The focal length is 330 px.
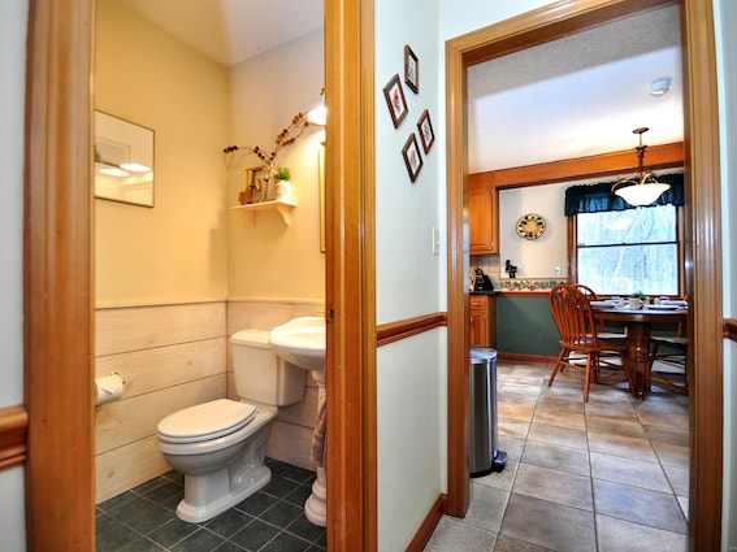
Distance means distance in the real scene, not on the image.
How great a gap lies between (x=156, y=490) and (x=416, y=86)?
235 centimetres

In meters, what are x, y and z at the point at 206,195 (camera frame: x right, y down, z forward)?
(-1.08, -0.53, 2.20)

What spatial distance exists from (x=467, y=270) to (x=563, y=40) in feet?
5.60

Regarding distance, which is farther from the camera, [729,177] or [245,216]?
[245,216]

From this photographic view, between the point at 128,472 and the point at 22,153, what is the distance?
201 centimetres

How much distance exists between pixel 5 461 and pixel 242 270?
6.44ft

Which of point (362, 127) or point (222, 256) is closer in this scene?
point (362, 127)

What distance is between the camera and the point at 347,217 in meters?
0.98

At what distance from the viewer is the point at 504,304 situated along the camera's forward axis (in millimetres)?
4741

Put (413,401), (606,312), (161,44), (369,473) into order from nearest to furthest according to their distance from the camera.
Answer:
(369,473)
(413,401)
(161,44)
(606,312)

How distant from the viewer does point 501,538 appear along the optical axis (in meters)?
1.41

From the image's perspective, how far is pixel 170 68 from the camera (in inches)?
79.5

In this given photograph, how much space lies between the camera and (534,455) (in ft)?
6.87

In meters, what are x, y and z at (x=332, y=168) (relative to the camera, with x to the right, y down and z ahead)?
(-0.11, -0.32, 0.99)

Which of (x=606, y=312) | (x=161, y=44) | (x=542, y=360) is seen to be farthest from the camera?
(x=542, y=360)

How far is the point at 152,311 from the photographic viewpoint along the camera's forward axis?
1.88m

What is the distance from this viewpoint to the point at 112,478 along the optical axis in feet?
5.53

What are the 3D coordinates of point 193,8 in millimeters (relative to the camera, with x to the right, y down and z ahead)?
(-966, -1472, 1822)

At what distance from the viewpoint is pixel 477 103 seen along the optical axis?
2.88 m

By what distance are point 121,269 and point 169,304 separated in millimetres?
316

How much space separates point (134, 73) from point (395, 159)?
1.71 meters

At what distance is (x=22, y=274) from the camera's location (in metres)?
0.39

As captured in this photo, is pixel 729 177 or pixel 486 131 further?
pixel 486 131
